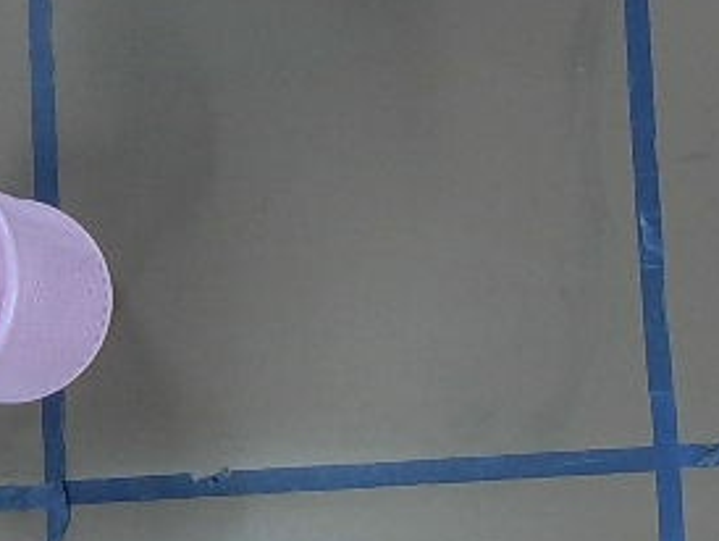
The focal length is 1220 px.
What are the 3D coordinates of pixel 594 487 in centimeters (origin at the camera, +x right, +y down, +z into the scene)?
(9.3, 8.6, 47.6)

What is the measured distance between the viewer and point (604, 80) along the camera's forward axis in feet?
1.607

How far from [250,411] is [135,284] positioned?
0.069 meters

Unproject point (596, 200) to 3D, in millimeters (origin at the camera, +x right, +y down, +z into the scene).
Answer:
(95, -28, 486)

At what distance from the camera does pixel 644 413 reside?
475 mm

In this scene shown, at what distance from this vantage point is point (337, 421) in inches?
19.44

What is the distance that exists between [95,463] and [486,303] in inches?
6.70

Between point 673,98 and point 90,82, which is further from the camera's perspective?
point 90,82

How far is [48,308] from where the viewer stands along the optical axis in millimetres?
442

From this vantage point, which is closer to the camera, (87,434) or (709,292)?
(709,292)

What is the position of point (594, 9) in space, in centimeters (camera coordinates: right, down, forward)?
(9.5, -10.6, 49.3)

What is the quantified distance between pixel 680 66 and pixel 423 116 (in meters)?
0.106

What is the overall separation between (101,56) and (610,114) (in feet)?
0.684

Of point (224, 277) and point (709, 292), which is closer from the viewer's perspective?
point (709, 292)

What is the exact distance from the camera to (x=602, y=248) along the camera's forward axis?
0.484m

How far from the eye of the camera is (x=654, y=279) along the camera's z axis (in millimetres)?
480

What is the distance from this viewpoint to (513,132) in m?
0.494

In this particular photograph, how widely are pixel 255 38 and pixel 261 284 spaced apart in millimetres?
101

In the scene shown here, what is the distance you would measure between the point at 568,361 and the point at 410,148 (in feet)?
0.351

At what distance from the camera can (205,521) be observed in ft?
1.635

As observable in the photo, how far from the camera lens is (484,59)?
0.498 meters
